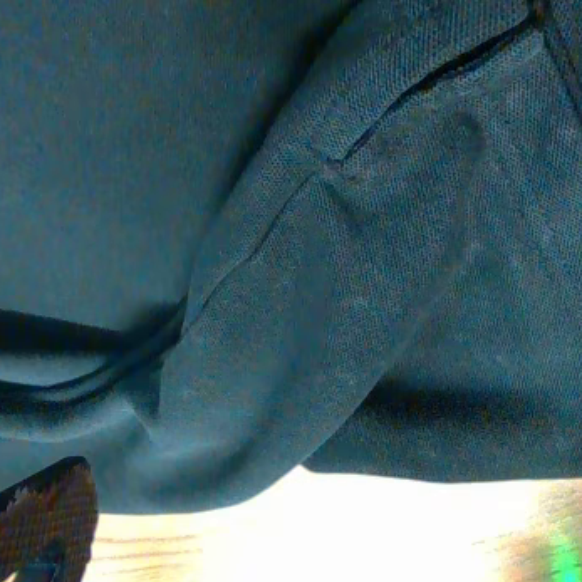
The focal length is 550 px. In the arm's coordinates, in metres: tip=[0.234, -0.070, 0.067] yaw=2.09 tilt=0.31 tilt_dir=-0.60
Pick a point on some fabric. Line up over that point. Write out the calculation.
Fabric: at (247, 240)
Going straight down, the gripper lands at: (428, 297)
Gap right in the image ≈ -0.048 m
Gap up in the image ≈ 0.016 m
Image right, in the arm's axes = (cos(yaw), sin(yaw)) = (cos(2.09), sin(2.09)) = (-0.496, 0.868)
Image up, in the arm's axes = (-sin(yaw), cos(yaw)) = (-0.868, -0.496)
Move = gap right × image right + gap up × image up = -0.048 × (-0.496, 0.868) + 0.016 × (-0.868, -0.496) = (0.010, -0.050) m
Target = tip + move = (0.234, -0.070) + (0.010, -0.050) = (0.244, -0.120) m
Length of the move = √(0.010² + (-0.050)²) = 0.051 m
Lined up before moving (within 0.02 m)? 0.051 ≥ 0.02, so no
